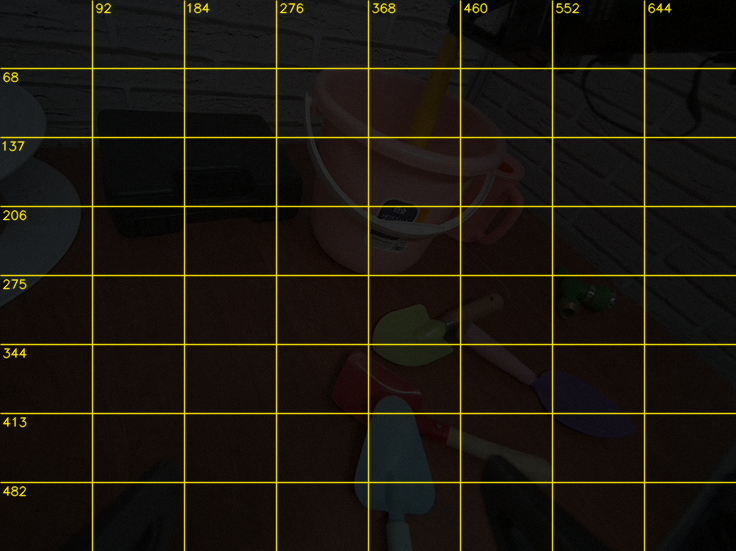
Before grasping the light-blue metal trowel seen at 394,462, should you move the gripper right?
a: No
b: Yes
b
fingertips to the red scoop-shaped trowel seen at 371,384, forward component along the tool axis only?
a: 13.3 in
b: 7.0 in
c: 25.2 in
b
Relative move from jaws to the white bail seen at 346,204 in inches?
0.5 in right, 0.5 in up, 10.6 in forward.
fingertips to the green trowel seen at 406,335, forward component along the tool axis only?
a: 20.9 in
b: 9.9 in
b
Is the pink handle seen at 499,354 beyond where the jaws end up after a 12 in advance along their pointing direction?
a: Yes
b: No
b
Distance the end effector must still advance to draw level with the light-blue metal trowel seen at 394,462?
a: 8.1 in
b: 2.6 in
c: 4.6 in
c
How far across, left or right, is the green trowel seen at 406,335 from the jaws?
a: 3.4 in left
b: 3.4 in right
b
